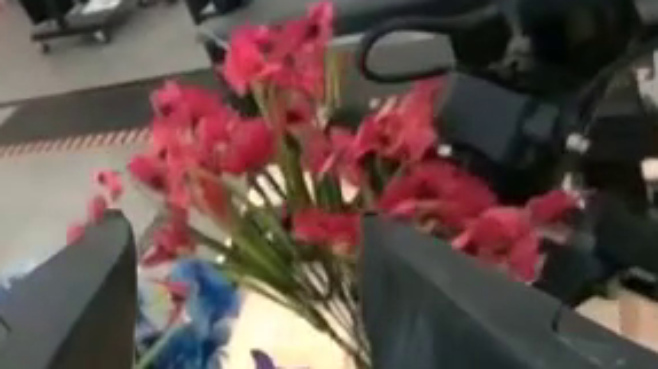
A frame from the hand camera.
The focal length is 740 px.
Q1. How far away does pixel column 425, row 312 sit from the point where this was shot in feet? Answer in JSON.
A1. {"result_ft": 0.3}

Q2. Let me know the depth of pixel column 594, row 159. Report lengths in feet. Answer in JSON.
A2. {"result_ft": 2.1}

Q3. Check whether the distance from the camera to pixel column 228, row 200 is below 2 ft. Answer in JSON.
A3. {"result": true}

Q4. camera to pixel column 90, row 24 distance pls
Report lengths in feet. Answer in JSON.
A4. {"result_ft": 13.4}

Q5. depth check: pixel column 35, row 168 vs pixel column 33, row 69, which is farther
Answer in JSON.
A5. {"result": "pixel column 33, row 69"}

